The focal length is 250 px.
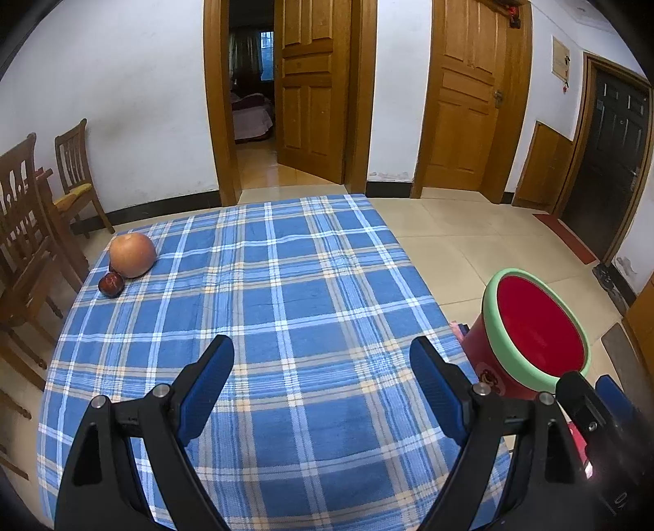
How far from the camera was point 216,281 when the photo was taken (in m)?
0.306

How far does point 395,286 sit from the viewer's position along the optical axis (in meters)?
0.302

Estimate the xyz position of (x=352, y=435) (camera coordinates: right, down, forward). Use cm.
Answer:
(2.4, 13.8, 17.7)

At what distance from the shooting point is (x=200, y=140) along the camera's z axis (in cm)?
125.3

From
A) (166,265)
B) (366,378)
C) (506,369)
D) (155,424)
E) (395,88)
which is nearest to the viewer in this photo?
(155,424)

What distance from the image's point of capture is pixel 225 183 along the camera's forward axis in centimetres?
148.7

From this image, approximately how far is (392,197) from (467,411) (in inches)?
70.66

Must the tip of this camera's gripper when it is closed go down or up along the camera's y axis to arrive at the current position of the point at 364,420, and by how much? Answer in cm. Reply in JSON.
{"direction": "down", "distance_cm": 9.4}

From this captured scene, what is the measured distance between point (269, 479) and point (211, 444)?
0.191ft

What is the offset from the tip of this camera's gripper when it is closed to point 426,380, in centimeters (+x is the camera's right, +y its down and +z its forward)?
(4.2, 1.1, -4.0)

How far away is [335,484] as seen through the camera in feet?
0.474

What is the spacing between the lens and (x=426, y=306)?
0.278 metres

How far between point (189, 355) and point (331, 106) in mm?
1791

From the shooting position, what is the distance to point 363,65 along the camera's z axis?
1063mm

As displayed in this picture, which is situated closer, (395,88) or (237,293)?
(237,293)

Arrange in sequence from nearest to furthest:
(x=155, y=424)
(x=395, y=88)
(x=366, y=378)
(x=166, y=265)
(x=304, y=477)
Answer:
(x=155, y=424)
(x=304, y=477)
(x=366, y=378)
(x=166, y=265)
(x=395, y=88)

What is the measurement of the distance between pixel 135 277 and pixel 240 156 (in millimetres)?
2633

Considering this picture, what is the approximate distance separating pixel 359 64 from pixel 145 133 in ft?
4.477

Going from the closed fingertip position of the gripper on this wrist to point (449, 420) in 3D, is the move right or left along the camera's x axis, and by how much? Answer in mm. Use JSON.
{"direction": "right", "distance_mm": 42}

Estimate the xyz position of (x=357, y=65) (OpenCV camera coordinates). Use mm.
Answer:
(194, -1195, 1100)

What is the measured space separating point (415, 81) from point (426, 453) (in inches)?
67.36

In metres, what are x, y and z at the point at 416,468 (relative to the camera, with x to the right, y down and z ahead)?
(0.076, 0.164, 0.150)

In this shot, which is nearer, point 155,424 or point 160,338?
point 155,424

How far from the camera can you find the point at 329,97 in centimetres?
146.6

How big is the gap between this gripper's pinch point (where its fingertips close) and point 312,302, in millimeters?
154

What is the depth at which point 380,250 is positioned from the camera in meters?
0.352

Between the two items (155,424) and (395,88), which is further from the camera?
(395,88)
